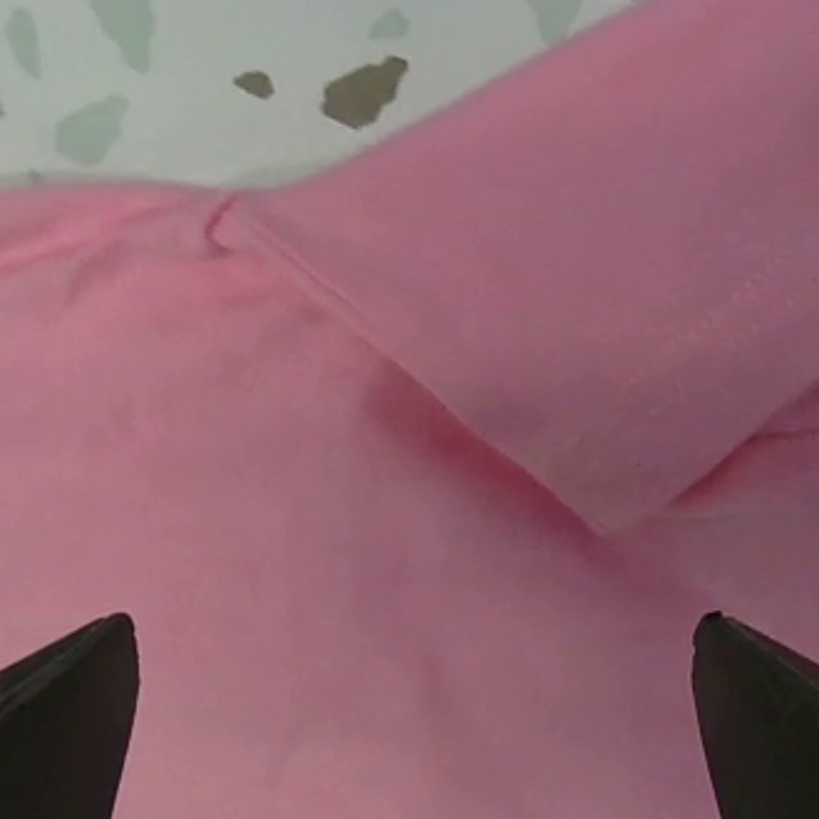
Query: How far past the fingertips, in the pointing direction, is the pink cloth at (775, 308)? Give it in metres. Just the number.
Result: 0.064
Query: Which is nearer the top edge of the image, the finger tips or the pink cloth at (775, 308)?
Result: the pink cloth at (775, 308)
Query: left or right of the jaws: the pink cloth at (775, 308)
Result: right
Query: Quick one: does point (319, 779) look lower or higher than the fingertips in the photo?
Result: lower
